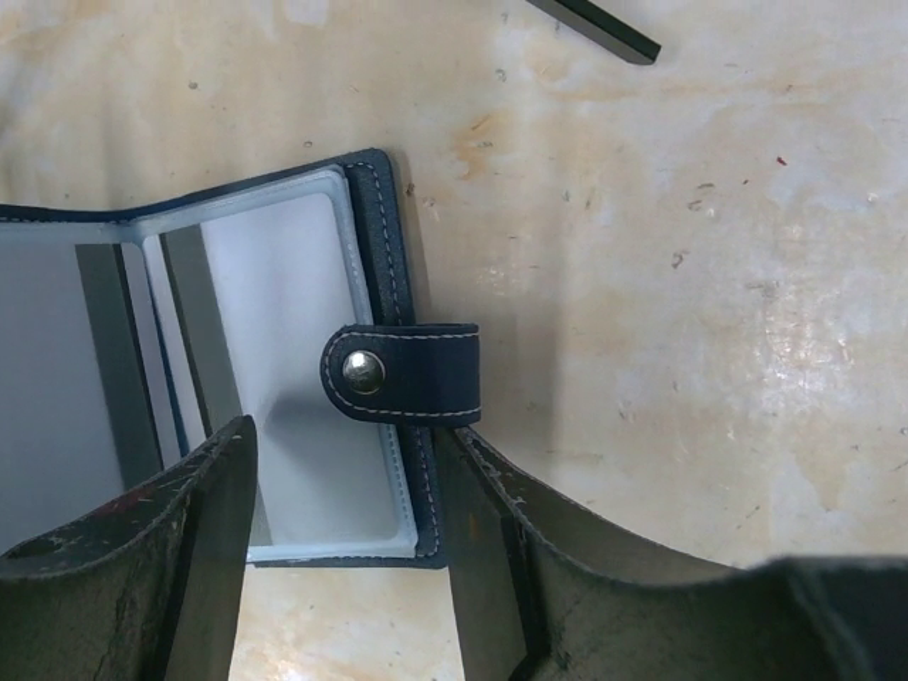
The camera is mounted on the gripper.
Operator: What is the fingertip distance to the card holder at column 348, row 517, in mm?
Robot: 25
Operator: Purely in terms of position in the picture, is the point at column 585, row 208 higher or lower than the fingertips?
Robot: higher
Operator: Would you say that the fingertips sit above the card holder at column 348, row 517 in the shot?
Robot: yes
